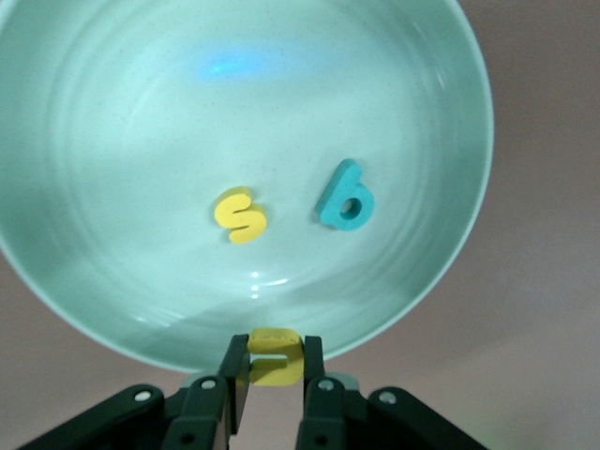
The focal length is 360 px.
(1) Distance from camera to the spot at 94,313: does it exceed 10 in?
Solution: Nope.
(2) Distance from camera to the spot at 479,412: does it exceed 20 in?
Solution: Nope.
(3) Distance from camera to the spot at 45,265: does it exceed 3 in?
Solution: Yep.
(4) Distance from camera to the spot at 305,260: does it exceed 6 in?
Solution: Yep.
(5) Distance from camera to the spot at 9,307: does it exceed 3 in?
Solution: Yep.
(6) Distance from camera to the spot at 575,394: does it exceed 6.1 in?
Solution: Yep.
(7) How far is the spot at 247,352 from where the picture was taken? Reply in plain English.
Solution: I'd say 5.9 in.
